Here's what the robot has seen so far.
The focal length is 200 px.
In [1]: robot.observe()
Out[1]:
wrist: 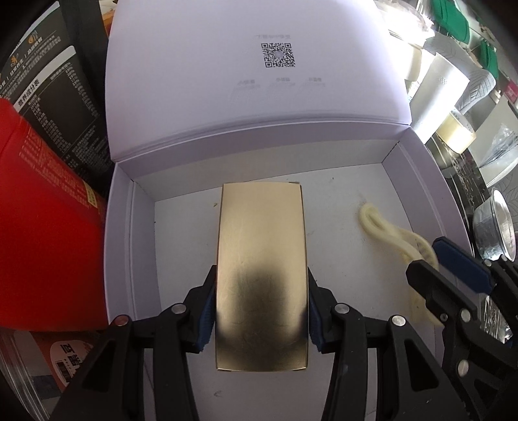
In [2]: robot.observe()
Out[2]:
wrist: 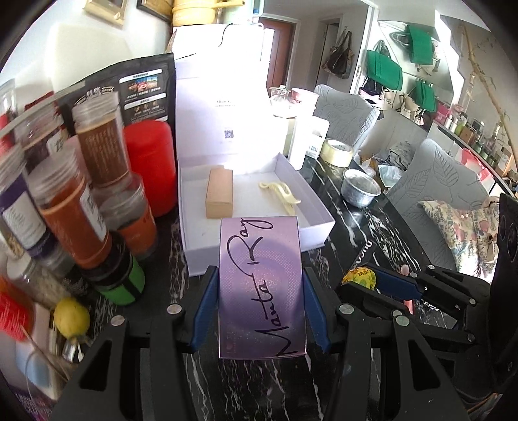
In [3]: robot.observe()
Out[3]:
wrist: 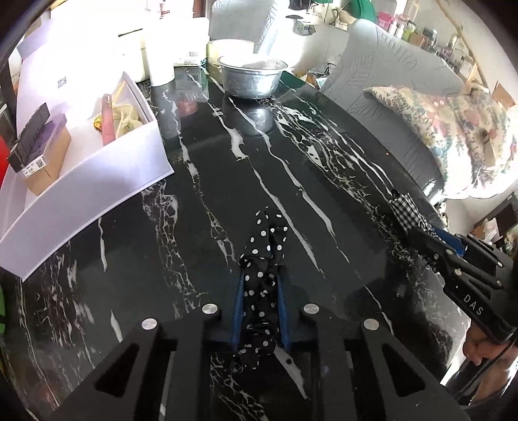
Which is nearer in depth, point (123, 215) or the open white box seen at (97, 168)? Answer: The open white box seen at (97, 168).
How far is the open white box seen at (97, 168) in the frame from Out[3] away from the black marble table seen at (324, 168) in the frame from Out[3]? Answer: Around 20.3 cm.
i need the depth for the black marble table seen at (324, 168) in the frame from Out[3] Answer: Maybe 19.0 cm.
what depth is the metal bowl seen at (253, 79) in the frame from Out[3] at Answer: Its depth is about 20.2 cm.
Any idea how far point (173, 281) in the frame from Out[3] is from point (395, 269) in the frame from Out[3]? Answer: It's about 18.4 cm.
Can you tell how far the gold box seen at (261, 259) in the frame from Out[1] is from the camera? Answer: About 9.4 cm from the camera.
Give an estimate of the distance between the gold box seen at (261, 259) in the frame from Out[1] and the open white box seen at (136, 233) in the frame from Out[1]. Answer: Straight line: 8.2 cm.
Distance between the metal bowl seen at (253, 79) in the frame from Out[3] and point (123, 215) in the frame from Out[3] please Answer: Looks like 21.0 cm.
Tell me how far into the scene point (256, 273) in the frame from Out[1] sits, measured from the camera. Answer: Close to 9.1 cm.
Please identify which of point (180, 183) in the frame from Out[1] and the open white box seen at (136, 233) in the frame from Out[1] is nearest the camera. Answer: The open white box seen at (136, 233) in the frame from Out[1] is closest.
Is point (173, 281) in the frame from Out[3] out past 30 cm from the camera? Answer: Nope
